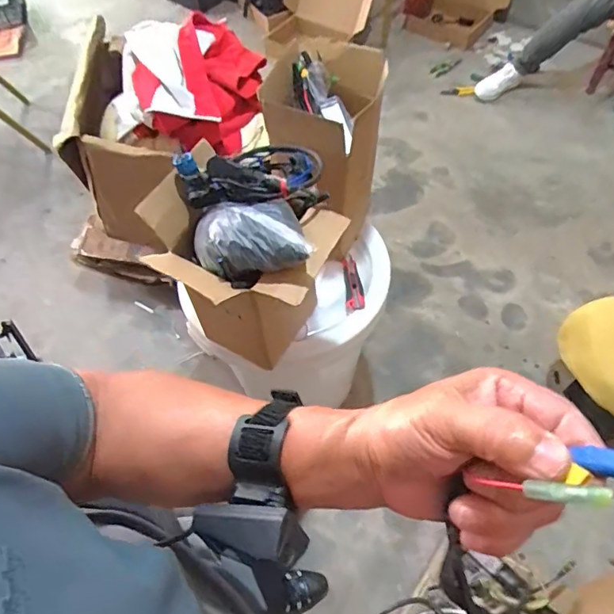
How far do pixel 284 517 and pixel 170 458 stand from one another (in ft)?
0.29

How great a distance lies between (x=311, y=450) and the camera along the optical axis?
290 mm

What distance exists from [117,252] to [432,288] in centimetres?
101.6

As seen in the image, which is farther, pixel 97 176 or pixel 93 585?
pixel 97 176

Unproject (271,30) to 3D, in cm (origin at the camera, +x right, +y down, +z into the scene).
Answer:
(-16.9, -131.3, 249.4)

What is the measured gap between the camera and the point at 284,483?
11.56 inches

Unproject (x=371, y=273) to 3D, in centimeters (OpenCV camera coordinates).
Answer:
(14.2, -7.0, 109.2)

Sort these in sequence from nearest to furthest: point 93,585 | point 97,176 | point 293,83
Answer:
point 93,585 → point 293,83 → point 97,176

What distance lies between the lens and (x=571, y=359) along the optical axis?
1281 millimetres

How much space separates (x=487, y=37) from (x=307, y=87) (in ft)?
6.36

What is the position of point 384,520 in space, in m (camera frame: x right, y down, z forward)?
(0.202, 0.557, 1.252)

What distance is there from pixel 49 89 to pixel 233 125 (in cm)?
131.7

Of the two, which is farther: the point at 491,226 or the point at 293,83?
the point at 491,226

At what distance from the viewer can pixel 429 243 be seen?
180.6 centimetres

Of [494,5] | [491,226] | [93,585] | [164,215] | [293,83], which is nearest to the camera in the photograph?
[93,585]

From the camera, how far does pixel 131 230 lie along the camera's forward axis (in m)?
1.43

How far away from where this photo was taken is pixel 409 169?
1964 millimetres

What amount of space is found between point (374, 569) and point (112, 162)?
119.3 centimetres

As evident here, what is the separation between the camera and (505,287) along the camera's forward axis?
5.491ft

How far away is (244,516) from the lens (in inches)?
11.28

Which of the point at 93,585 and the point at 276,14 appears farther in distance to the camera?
the point at 276,14

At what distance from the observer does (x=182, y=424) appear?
31.6 cm

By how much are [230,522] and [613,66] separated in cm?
250.7
